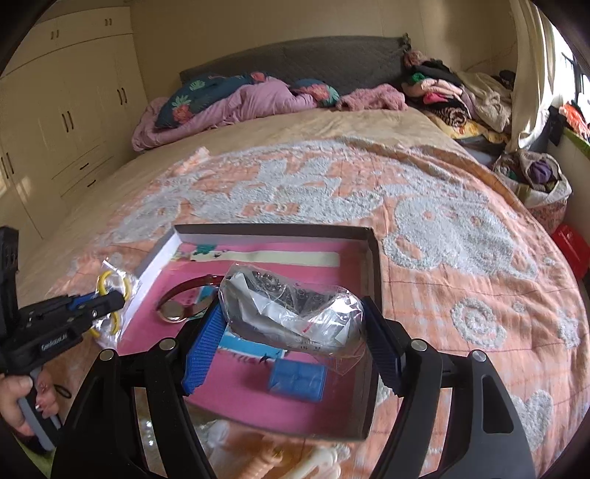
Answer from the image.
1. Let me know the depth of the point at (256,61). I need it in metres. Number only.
1.475
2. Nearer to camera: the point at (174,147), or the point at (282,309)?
point at (282,309)
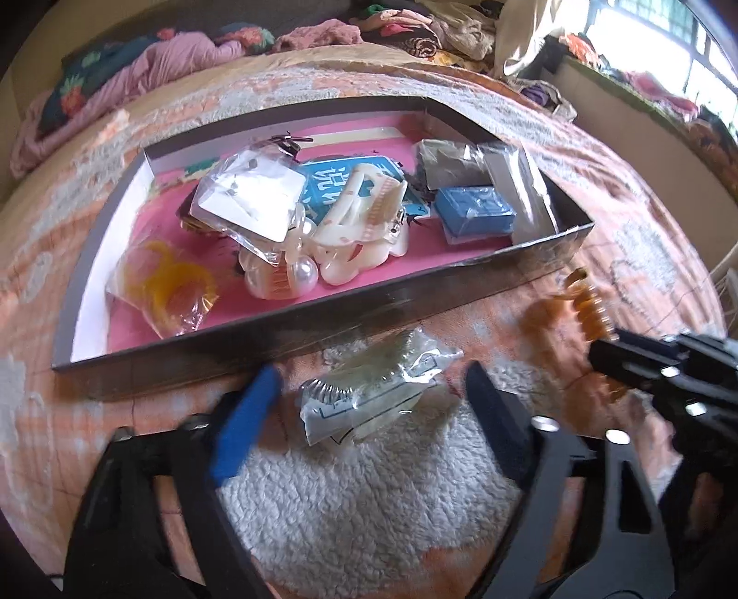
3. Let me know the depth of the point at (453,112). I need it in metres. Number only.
0.228
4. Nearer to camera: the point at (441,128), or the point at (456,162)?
point at (456,162)
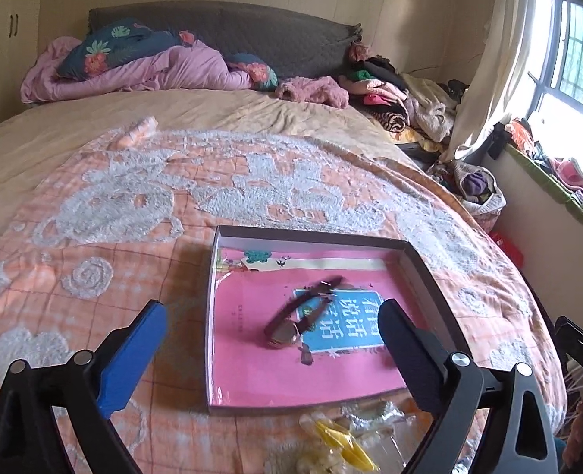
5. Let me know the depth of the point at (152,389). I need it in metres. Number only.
0.187
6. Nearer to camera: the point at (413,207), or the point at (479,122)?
point at (413,207)
